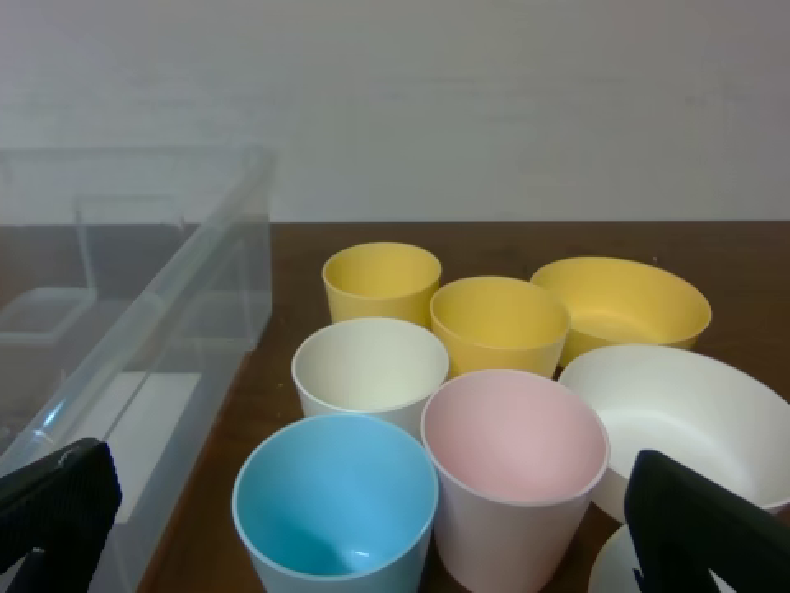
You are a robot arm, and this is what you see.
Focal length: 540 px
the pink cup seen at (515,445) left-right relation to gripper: Right
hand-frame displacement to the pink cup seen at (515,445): Right by 7 centimeters, then down by 10 centimeters, then forward by 14 centimeters
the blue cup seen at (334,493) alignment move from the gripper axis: Left by 1 centimeter and down by 12 centimeters
